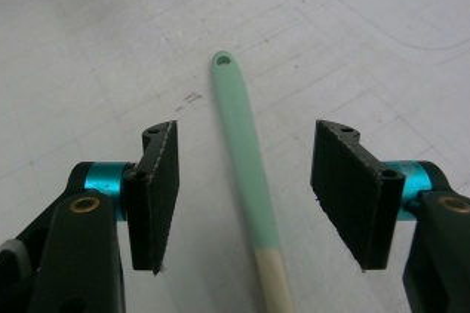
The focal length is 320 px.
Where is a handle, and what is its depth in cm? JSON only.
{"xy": [240, 141], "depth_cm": 15.5}
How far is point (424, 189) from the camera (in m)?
0.073
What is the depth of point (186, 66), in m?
0.183
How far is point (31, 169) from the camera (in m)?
0.160
